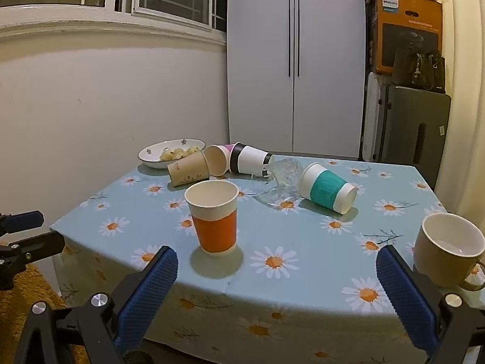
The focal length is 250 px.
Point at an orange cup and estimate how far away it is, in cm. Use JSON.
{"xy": [214, 217], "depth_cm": 29.5}
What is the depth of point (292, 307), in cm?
25.7
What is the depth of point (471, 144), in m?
0.943
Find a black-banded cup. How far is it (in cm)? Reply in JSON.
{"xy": [249, 159], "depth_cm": 55.8}
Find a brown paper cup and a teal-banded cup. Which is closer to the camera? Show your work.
Brown paper cup: at (188, 169), depth: about 51.9 cm
Teal-banded cup: at (327, 189), depth: about 42.1 cm
Compare the depths: 42.1 < 51.9
Closer: teal-banded cup
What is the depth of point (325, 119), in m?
1.716
